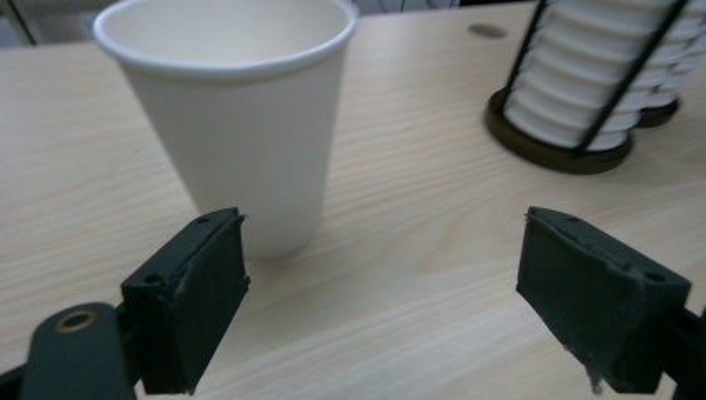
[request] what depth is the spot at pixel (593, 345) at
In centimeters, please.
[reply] 7.1 centimeters
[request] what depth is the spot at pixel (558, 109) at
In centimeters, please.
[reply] 23.7 centimeters
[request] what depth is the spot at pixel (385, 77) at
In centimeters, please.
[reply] 34.0 centimeters
